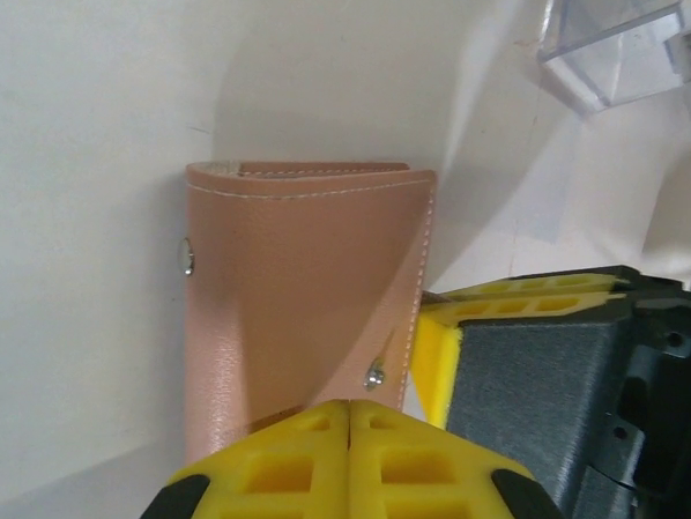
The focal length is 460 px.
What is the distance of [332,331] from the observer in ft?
0.34

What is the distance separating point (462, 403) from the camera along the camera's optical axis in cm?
11.8

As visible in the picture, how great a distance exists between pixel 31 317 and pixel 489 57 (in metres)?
0.16

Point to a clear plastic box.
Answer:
(619, 36)

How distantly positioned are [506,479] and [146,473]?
75mm

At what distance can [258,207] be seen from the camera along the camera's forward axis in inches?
3.14

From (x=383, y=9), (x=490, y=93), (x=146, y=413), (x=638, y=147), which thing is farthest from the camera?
(x=638, y=147)

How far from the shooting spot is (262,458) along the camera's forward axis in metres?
0.07

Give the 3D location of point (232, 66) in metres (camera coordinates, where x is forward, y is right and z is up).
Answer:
(0.088, -0.022, 0.038)

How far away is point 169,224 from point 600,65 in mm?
242

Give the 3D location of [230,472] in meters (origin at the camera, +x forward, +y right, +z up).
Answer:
(0.065, -0.016, -0.030)

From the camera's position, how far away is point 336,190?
0.10 meters

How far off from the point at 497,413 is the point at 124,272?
0.09 meters

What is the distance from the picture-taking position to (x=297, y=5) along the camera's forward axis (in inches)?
3.75

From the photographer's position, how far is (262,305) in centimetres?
8.6

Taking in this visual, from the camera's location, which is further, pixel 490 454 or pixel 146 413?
pixel 146 413

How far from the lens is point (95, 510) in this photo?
0.09 m

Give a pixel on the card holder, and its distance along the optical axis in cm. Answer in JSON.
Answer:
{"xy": [302, 290], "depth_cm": 9.2}
